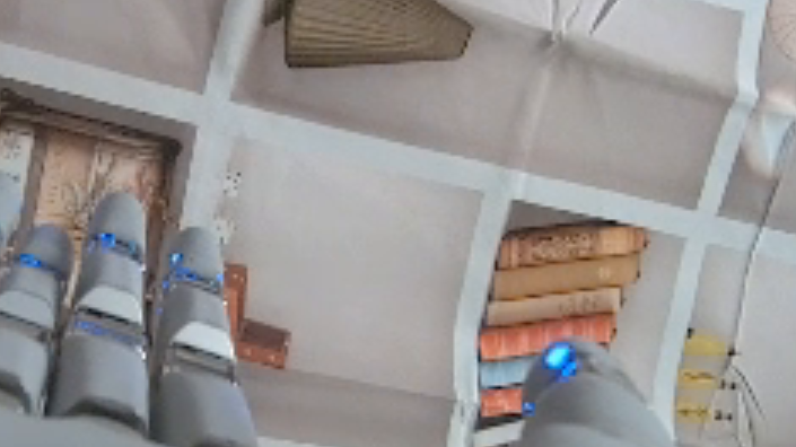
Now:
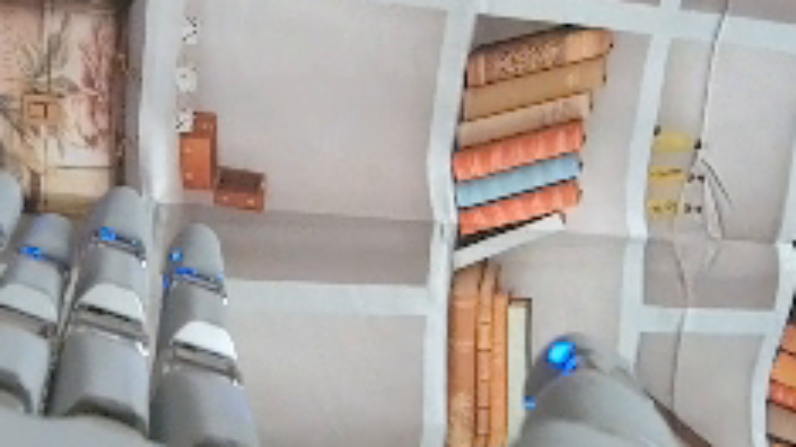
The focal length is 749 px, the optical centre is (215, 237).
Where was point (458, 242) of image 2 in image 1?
[478, 423]
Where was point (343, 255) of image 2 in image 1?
[360, 422]
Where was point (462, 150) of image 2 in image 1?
[489, 330]
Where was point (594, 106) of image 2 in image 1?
[626, 301]
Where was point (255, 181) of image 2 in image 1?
[280, 337]
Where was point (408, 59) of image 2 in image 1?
[441, 234]
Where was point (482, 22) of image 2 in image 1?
[518, 207]
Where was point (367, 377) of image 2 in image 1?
out of view
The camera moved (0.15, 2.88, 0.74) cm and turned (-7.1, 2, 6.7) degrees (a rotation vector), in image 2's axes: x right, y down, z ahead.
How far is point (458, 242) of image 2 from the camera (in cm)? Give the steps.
In image 1: (478, 423)
Lens distortion: small, but non-square pixels can throw off triangulation
Estimated depth ≈ 51.0 cm
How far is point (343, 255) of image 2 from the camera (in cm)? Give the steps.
In image 1: (360, 422)
Lens distortion: small, but non-square pixels can throw off triangulation
Estimated depth ≈ 49.0 cm
